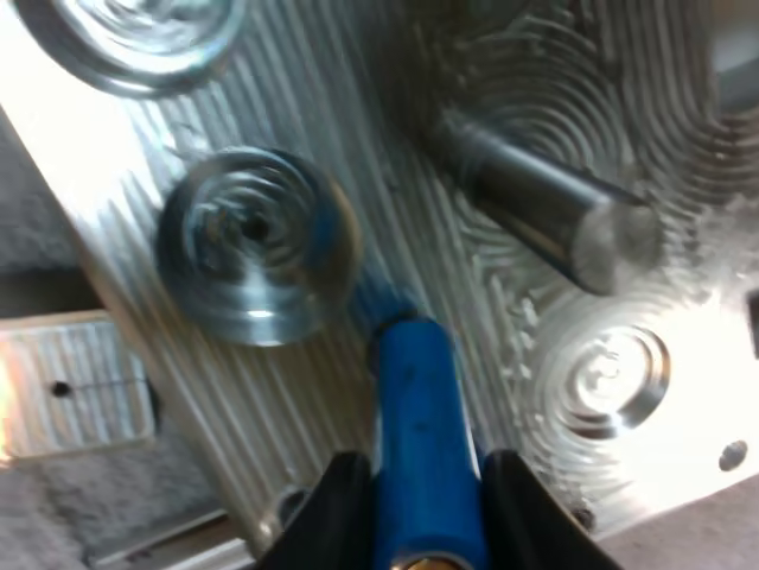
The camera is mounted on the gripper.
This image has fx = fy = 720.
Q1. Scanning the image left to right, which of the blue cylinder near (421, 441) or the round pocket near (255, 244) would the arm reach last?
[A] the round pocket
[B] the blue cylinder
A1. B

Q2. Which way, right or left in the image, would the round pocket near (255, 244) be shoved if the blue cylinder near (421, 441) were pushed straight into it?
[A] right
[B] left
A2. B

